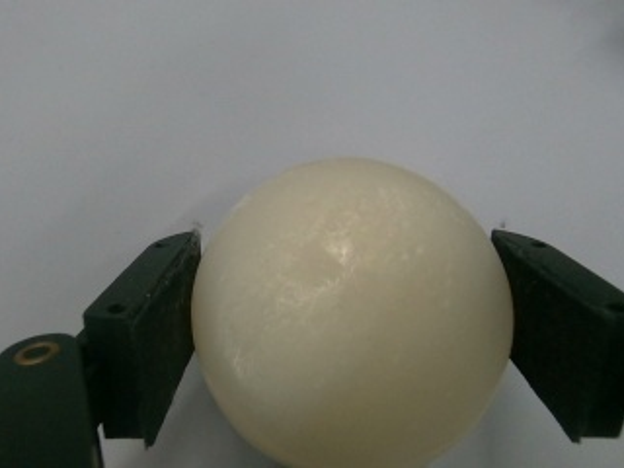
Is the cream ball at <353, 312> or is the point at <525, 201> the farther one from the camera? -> the point at <525, 201>
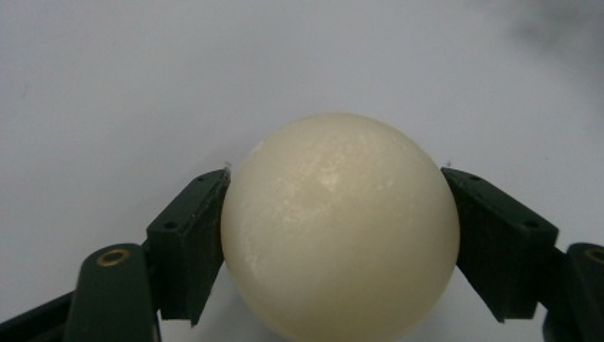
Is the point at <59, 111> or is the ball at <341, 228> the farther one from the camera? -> the point at <59, 111>
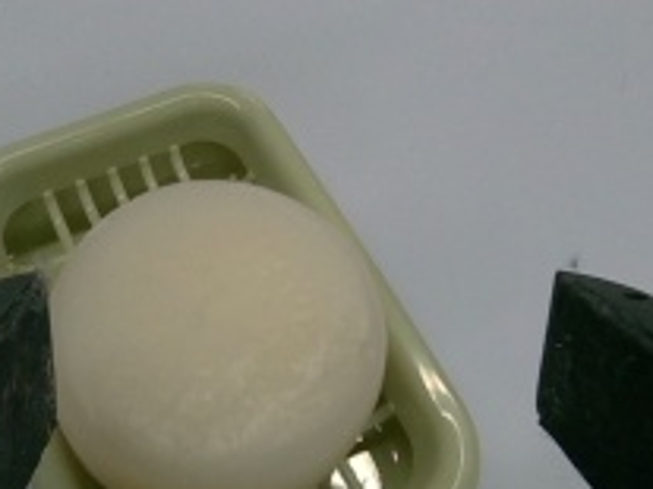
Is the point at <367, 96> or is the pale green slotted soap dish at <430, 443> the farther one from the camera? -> the point at <367, 96>
